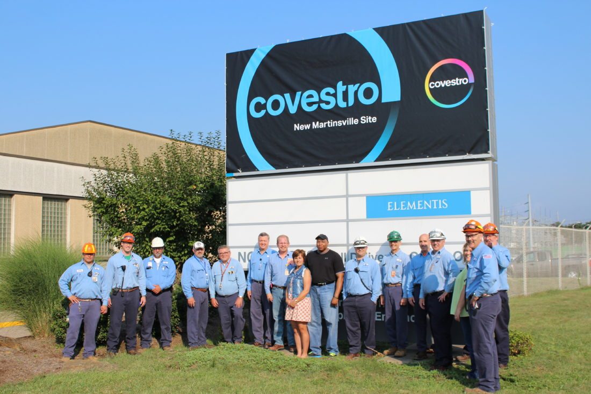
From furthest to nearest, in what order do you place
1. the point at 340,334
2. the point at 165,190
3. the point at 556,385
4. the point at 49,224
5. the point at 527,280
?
1. the point at 49,224
2. the point at 527,280
3. the point at 165,190
4. the point at 340,334
5. the point at 556,385

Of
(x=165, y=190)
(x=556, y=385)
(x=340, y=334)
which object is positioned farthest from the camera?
(x=165, y=190)

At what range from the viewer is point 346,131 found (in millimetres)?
10375

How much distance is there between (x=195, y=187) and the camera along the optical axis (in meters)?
13.2

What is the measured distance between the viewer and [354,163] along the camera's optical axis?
10.2 meters

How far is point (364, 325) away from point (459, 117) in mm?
3716

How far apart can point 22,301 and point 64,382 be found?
3.84m

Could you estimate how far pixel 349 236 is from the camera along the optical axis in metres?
10.0

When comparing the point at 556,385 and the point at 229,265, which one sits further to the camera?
the point at 229,265

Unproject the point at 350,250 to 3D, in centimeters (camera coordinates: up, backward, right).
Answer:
(-94, -999, 96)

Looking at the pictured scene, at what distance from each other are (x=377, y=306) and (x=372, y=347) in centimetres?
84

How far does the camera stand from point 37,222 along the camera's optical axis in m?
23.4

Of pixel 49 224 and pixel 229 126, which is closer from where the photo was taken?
pixel 229 126

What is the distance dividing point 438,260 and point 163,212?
6.76m

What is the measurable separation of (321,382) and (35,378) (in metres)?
3.91

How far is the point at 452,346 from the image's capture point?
32.1 ft

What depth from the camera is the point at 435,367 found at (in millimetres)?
8203

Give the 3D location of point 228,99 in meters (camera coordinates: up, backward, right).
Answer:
(1.97, -11.58, -1.35)

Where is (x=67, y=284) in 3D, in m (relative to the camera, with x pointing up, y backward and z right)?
(-1.46, -9.52, -3.78)

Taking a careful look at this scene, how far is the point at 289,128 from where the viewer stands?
35.8ft

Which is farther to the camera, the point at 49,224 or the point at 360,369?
the point at 49,224

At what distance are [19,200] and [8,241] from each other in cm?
163

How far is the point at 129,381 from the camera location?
7594 mm
